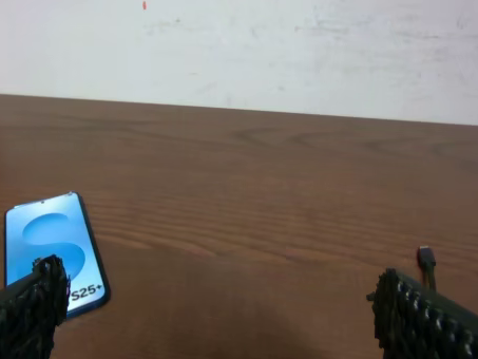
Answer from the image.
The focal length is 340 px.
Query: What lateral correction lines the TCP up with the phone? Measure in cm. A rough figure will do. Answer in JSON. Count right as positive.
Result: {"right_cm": -17}
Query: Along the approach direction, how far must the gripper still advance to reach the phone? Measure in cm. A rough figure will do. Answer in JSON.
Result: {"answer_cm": 20}
